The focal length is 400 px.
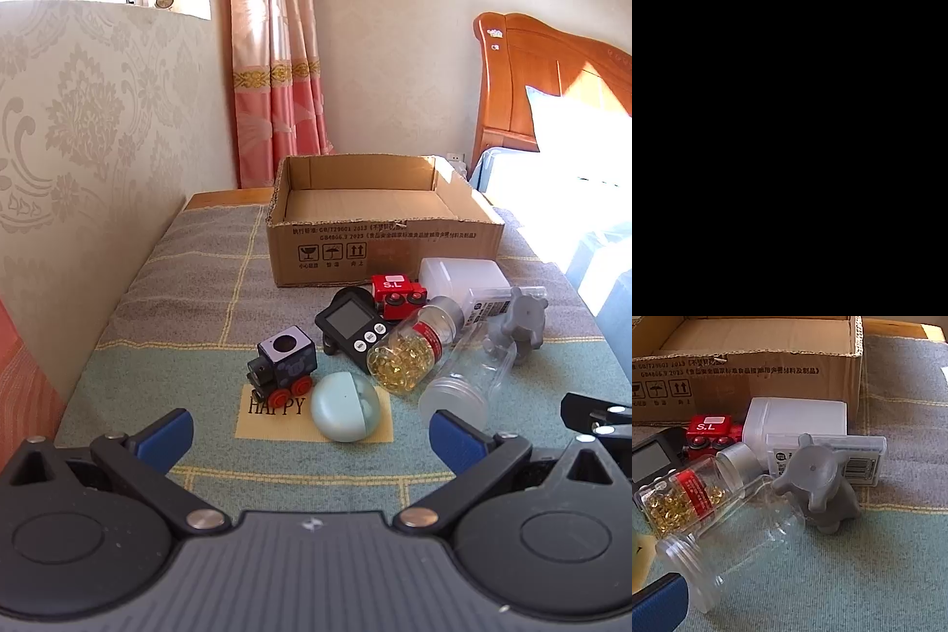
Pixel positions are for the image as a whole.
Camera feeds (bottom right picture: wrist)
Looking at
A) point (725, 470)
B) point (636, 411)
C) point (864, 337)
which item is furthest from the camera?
point (864, 337)

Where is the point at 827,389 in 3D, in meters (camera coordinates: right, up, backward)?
(0.033, 0.075, -0.356)

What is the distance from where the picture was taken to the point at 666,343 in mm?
504

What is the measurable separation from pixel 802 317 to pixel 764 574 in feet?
1.33

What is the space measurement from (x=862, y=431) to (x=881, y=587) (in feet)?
0.55

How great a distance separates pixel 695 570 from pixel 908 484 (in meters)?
0.19

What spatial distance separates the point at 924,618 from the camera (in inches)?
9.65

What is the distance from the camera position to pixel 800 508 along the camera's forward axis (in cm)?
26.8

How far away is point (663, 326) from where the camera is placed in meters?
0.50

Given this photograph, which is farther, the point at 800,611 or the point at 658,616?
the point at 800,611

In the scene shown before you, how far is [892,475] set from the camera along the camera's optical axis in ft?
1.11

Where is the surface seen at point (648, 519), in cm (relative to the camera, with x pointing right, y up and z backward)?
(-10.2, -3.2, -28.0)

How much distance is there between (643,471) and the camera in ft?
1.08

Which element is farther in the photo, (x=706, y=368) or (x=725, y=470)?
(x=706, y=368)

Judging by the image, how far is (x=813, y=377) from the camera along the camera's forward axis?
1.146 ft

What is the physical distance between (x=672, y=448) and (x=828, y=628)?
0.20 metres

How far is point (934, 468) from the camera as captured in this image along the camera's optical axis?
13.56 inches

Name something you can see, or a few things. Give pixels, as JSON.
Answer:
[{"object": "clear jar", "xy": [730, 543]}]
